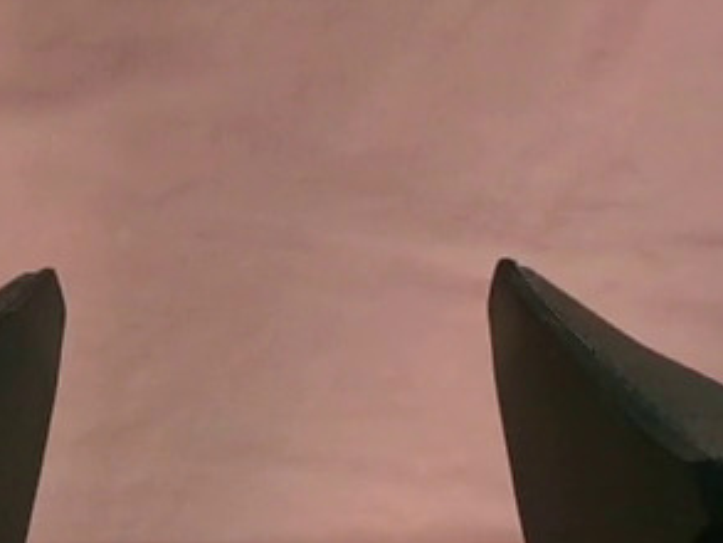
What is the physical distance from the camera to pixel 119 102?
22.4 centimetres

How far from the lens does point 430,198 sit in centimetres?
26.1

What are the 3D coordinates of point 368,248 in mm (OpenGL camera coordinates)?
(2, 7, -263)

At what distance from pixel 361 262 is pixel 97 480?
96 mm

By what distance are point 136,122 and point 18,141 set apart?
2.8 centimetres

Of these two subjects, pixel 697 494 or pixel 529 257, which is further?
pixel 529 257

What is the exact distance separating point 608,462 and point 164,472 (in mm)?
198

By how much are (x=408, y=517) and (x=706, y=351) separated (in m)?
0.107

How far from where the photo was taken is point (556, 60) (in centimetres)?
25.3

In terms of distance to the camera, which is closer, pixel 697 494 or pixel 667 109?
pixel 697 494

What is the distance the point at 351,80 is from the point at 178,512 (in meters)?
0.136

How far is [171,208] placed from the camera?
0.240 metres

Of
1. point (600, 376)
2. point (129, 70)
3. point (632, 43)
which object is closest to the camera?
point (600, 376)

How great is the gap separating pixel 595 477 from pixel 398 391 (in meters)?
0.183

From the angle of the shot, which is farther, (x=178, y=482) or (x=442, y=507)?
(x=442, y=507)

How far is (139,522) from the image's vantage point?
0.283m

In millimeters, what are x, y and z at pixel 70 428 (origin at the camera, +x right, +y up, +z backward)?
(-79, -42, -262)

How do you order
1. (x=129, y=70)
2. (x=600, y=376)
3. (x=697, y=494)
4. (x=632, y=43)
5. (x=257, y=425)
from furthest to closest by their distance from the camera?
(x=257, y=425) > (x=632, y=43) > (x=129, y=70) > (x=600, y=376) > (x=697, y=494)

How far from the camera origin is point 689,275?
0.980 ft

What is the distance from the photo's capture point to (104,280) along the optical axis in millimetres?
244

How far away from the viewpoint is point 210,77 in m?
0.228

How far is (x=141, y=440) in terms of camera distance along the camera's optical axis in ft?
0.886

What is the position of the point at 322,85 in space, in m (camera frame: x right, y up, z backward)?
(-0.010, 0.046, -0.237)
